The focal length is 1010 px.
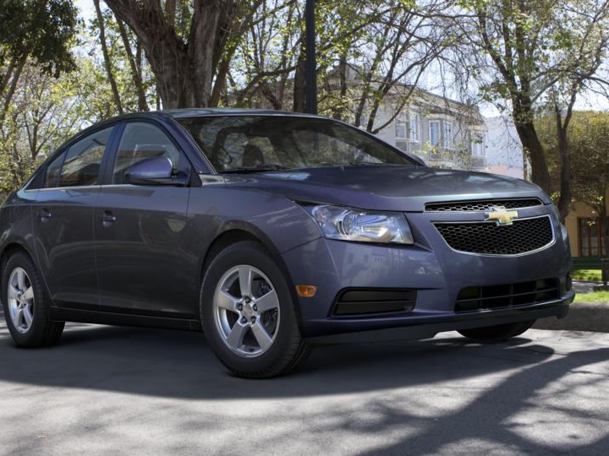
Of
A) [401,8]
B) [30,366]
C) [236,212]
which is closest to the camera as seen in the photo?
[236,212]

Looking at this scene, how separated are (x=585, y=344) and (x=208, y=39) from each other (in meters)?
9.58

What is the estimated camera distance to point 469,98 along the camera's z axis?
20.3 meters

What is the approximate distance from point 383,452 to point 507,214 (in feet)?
7.10

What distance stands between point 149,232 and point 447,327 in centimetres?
211

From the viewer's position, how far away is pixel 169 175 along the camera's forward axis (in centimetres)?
623

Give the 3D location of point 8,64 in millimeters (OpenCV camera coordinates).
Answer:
(-8299, -4595, 28290)

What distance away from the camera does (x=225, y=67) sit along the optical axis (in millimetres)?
19670

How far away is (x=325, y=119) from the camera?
744 centimetres

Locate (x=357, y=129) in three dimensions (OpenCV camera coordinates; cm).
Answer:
(39, -73, 741)

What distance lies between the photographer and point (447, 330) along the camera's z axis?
5.54m

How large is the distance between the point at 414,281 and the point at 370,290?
0.24 metres

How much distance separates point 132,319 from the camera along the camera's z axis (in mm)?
6744

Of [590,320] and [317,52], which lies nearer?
[590,320]

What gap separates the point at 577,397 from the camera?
16.4 ft

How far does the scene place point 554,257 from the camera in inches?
238

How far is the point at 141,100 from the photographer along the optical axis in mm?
21890

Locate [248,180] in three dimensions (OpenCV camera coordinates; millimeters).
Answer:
(-333, -283, 5960)

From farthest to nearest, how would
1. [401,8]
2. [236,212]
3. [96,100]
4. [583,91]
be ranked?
[96,100], [583,91], [401,8], [236,212]

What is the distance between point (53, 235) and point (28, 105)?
113 feet

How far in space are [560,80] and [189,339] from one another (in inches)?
766

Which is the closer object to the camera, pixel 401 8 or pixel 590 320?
pixel 590 320

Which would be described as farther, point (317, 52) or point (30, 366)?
point (317, 52)
